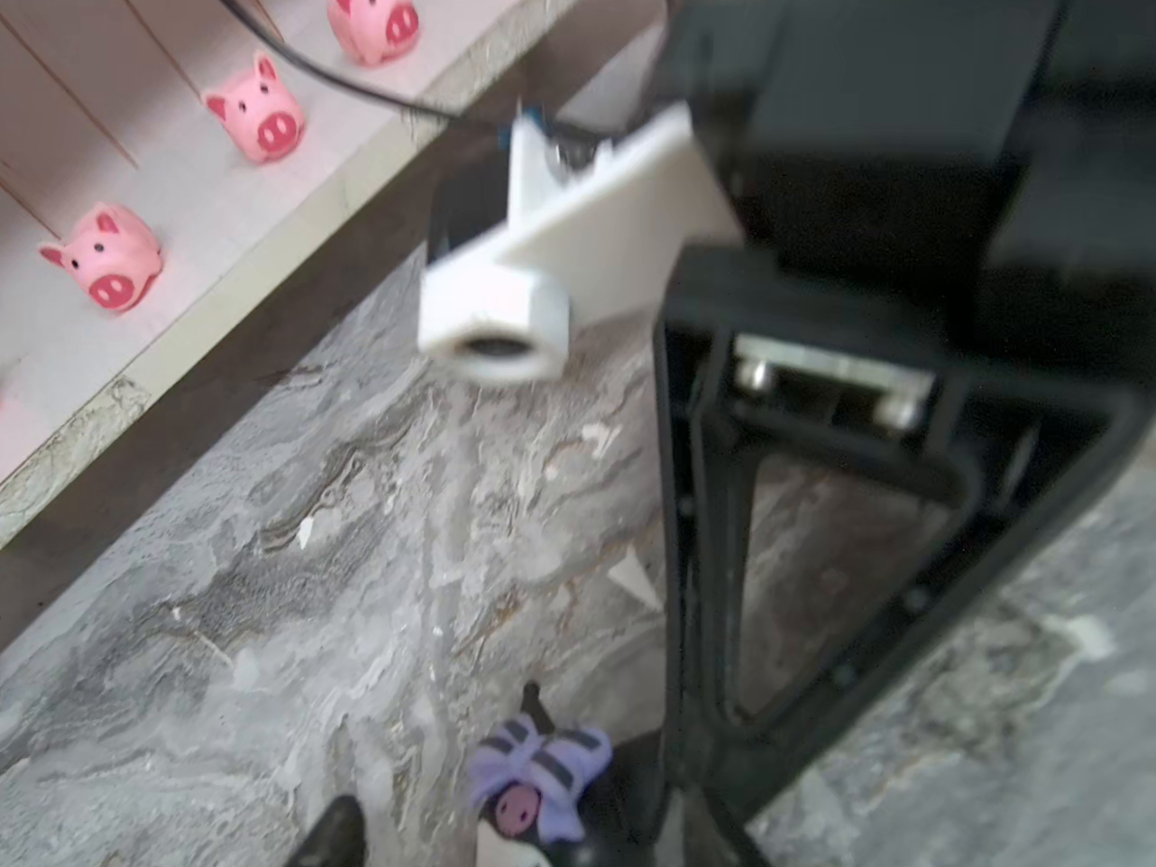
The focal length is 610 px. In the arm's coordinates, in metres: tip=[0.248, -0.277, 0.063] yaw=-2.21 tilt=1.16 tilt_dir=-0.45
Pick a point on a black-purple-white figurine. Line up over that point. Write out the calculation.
Black-purple-white figurine: pixel (568, 797)
Where the gripper would land: (555, 830)
Error right in the image ≈ 0.003 m
Error up in the image ≈ 0.005 m
Image right, in the arm's axes = (cos(yaw), sin(yaw)) = (cos(-2.21), sin(-2.21)) = (-0.597, -0.803)
Image up, in the arm's axes = (-sin(yaw), cos(yaw)) = (0.803, -0.597)
Move = error right × image right + error up × image up = 0.003 × (-0.597, -0.803) + 0.005 × (0.803, -0.597) = (0.002, -0.005) m
Target = tip + move = (0.248, -0.277) + (0.002, -0.005) = (0.250, -0.282) m
Length of the move = √(0.002² + (-0.005)²) = 0.005 m
Lined up before the move (within 0.02 m)? 0.005 < 0.02, so yes
